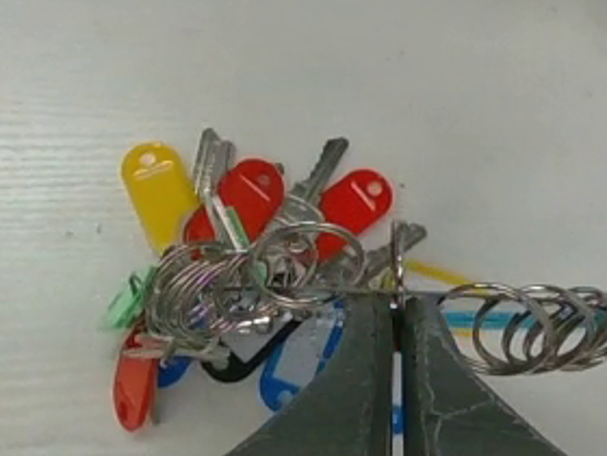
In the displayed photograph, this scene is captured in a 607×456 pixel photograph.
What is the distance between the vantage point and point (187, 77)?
0.34m

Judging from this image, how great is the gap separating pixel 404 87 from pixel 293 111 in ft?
0.16

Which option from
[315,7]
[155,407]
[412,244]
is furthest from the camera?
[315,7]

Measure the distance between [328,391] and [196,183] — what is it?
0.745 feet

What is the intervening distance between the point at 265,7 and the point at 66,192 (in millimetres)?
108

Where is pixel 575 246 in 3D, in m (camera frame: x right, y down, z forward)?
(0.117, 0.008, 0.354)

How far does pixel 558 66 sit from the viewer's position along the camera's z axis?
371mm

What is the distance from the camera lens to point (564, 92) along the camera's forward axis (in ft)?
1.21

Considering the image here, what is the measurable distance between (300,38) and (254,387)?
0.461 feet

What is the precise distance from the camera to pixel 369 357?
112mm

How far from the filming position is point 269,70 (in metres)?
0.34

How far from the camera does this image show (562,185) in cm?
35.9

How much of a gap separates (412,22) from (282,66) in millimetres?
62

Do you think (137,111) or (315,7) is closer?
(137,111)

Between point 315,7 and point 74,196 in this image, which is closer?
point 74,196

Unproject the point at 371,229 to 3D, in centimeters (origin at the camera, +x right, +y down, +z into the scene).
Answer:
(2.8, 0.0, 33.6)

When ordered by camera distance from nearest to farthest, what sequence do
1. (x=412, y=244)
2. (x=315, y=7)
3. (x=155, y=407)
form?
(x=155, y=407) → (x=412, y=244) → (x=315, y=7)

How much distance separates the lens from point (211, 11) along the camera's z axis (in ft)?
1.12

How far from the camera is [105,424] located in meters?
0.30

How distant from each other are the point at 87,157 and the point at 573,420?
21.6cm

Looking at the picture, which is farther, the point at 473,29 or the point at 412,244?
the point at 473,29

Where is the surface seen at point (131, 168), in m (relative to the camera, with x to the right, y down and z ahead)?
(-0.062, -0.022, 0.322)

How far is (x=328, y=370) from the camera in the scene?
0.11 metres
